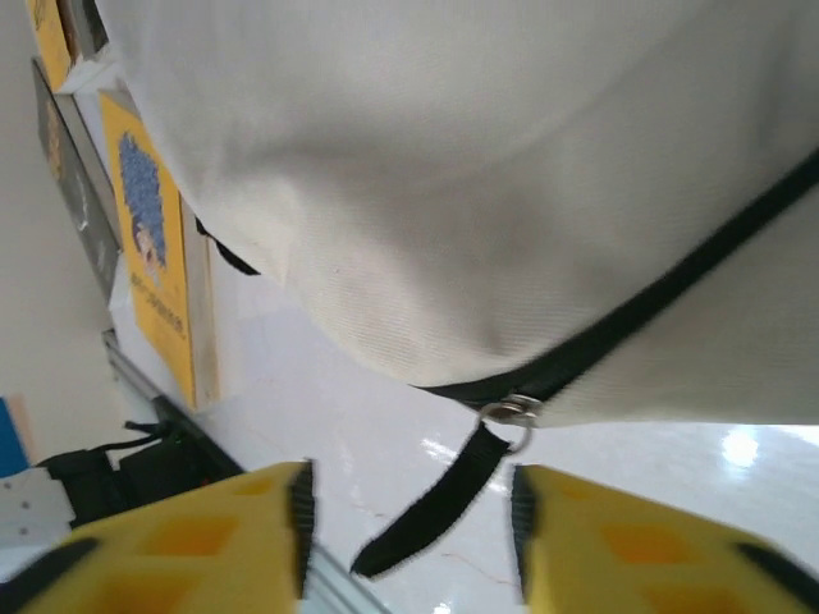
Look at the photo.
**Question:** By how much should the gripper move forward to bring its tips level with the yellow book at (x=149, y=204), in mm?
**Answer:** 269

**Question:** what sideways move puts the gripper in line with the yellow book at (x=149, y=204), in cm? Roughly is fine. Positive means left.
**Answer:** +18

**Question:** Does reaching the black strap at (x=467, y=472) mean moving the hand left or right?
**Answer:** right

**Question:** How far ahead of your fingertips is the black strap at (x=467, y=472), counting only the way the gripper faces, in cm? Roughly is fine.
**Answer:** 2

